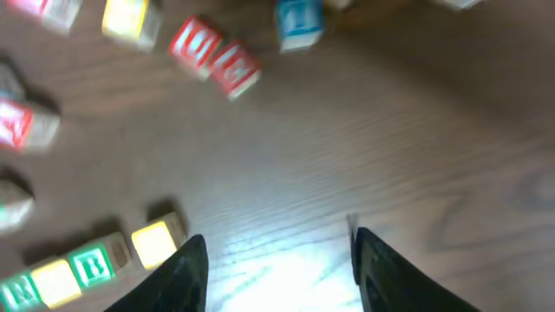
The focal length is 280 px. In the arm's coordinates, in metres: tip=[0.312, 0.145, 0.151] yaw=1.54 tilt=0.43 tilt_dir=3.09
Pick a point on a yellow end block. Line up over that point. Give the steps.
Yellow end block: at (153, 241)
Where the gripper would land: (273, 194)
Gap right in the picture ≈ -0.096 m
Gap up in the picture ≈ -0.035 m
Picture right, in the arm's axes = (cos(yaw), sin(yaw)) = (cos(1.54), sin(1.54)) = (0.031, 1.000)
Picture up, in the arm's axes = (-sin(yaw), cos(yaw)) = (-1.000, 0.031)
Move = gap right * picture right + gap up * picture up = -0.096 * (0.031, 1.000) + (-0.035) * (-1.000, 0.031) = (0.032, -0.097) m
Goal = tip + move = (0.312, 0.145) + (0.032, -0.097) = (0.344, 0.048) m
Length of the move = sqrt(0.032^2 + (-0.097)^2) = 0.102 m
Lined up already (within 0.02 m)? 0.102 >= 0.02, so no
